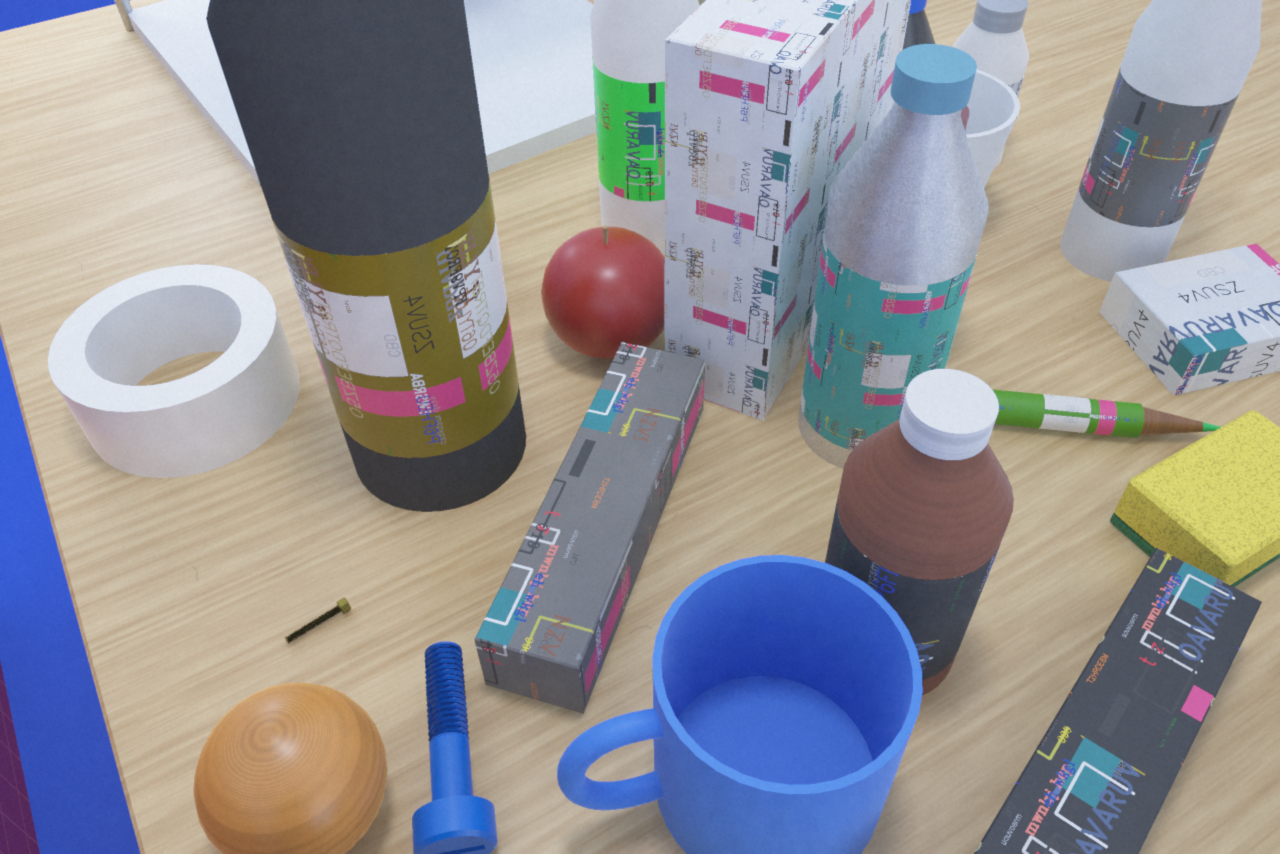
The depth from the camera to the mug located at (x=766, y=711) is 425 mm.
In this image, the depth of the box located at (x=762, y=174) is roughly 437 mm.
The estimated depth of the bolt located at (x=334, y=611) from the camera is 461 mm.
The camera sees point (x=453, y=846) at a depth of 373 mm.
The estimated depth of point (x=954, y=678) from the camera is 438 mm.
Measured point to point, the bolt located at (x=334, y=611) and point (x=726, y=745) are 182 mm apart.
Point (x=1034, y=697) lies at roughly 432 mm from the camera.
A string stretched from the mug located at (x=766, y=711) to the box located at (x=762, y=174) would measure 223 mm.
